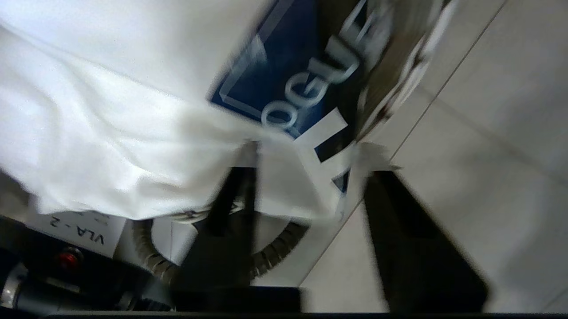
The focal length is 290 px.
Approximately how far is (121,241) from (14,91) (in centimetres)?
23.0

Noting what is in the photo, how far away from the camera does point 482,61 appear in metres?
0.52

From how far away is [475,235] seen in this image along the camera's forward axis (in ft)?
2.21

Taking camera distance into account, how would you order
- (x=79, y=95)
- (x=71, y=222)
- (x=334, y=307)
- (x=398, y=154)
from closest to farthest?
(x=79, y=95), (x=71, y=222), (x=398, y=154), (x=334, y=307)

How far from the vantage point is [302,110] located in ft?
0.41

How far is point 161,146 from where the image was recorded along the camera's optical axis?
157 mm

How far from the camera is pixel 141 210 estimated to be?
0.569ft

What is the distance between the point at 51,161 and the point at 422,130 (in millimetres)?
577

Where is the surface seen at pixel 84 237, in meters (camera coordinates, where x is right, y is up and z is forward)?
(-0.243, -0.091, 0.344)

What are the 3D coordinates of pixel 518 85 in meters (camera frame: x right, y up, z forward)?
(0.436, 0.144, 0.534)

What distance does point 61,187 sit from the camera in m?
0.17

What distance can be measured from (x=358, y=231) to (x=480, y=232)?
288 millimetres

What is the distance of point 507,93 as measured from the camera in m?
0.54

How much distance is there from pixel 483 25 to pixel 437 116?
16.8 cm

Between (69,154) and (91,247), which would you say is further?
(91,247)

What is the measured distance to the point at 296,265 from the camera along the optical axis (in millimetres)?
703

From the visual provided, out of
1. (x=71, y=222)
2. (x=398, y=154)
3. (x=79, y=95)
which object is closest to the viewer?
(x=79, y=95)

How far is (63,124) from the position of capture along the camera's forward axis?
17.1cm

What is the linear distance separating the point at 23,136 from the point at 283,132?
0.17 m

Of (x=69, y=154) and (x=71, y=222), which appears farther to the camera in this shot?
(x=71, y=222)

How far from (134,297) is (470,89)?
655 mm

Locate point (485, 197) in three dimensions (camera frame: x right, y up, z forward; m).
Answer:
(0.441, -0.079, 0.630)
